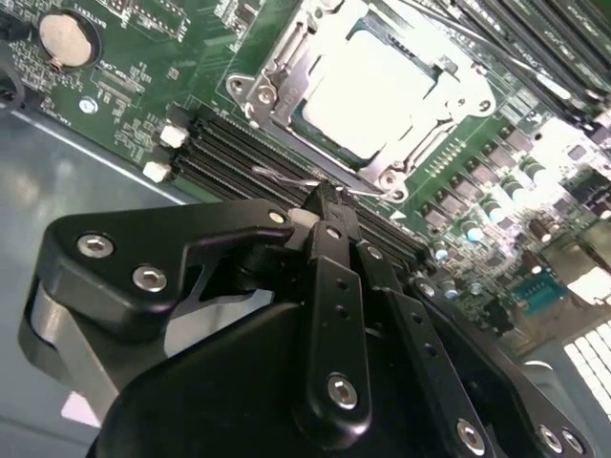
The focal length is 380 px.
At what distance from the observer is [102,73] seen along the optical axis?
163 millimetres

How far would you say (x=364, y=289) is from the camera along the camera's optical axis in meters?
0.106

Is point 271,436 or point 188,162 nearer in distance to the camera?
point 271,436

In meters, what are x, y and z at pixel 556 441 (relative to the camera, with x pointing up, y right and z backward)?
(-0.044, 0.052, -0.077)

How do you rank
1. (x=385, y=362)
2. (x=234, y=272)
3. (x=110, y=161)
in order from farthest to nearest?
(x=110, y=161) > (x=234, y=272) > (x=385, y=362)

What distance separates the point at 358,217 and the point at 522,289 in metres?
0.114

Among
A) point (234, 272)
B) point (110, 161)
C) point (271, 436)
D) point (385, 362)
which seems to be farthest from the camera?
point (110, 161)

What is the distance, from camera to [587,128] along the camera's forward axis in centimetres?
15.5

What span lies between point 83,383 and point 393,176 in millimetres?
149

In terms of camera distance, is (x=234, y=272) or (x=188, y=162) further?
(x=188, y=162)

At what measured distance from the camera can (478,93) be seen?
0.527 ft

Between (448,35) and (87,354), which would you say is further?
(448,35)

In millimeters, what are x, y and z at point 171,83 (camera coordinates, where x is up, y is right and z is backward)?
(63, -58, -165)

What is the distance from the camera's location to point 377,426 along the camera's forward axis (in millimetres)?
67

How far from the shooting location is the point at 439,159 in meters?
0.181

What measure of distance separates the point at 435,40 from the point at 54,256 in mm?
151

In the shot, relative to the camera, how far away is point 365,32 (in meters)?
0.144

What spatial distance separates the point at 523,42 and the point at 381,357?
0.464 feet

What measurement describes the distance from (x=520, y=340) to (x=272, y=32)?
0.209 meters

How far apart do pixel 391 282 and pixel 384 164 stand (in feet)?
0.265

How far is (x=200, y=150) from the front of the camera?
0.585 ft

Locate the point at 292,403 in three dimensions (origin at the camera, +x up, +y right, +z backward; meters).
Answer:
(-0.030, -0.002, -0.063)

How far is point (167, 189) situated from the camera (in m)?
0.190
